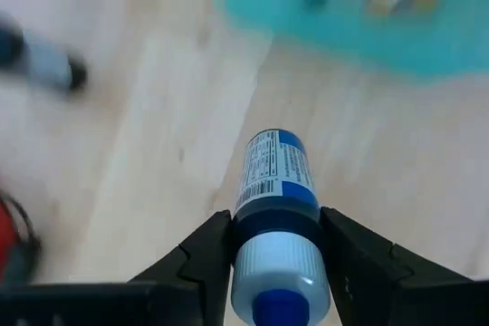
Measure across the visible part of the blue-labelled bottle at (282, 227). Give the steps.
Actual span ≈ 2.6 cm
Edge pixels: (234, 227), (320, 227)
Apparent span = 320 - 234 = 86 px
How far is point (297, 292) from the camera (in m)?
0.07
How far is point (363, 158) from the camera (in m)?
0.21
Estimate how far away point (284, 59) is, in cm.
21.2
